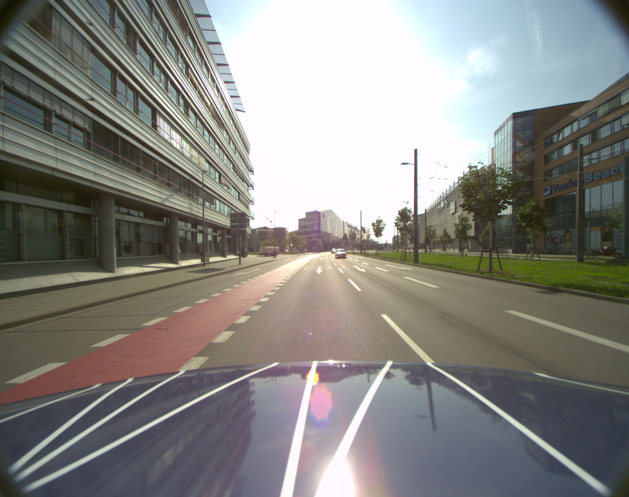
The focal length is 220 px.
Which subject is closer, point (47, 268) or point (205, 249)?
point (47, 268)

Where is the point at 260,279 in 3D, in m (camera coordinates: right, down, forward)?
(-3.19, 1.66, 12.80)

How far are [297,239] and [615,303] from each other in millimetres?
63605

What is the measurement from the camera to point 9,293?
7117 mm

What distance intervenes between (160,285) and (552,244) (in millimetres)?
59613

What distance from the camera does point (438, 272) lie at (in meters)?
13.1

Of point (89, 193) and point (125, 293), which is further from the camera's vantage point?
point (89, 193)

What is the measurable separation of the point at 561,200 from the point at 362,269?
51637mm

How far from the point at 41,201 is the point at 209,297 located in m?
7.98

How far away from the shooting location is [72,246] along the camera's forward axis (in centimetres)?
1026

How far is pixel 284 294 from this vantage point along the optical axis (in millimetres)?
8502

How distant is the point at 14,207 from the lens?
8.01 meters

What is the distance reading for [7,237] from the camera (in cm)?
780

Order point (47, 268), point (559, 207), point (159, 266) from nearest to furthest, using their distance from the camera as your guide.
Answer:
point (47, 268), point (159, 266), point (559, 207)

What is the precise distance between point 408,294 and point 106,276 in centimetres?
1377

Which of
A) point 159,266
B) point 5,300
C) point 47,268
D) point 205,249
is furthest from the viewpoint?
point 205,249

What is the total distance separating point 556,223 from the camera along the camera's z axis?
1574 inches

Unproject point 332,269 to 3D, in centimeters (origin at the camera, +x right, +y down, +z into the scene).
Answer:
(132, 145, 1696)

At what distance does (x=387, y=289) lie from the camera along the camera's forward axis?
860cm

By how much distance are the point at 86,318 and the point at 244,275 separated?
9.43 meters

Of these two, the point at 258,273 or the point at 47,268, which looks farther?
the point at 258,273

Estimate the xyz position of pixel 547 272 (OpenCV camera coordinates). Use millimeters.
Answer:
(13601, 1286, 12972)

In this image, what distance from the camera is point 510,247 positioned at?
47.0 m
